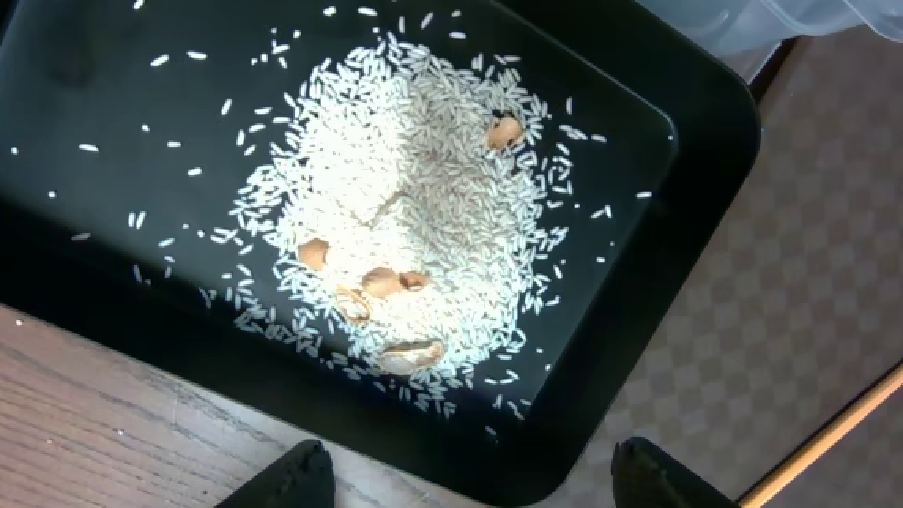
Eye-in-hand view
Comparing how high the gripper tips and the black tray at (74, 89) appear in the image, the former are lower.
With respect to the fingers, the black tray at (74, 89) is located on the left.
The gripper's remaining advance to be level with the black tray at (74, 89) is 129 mm.
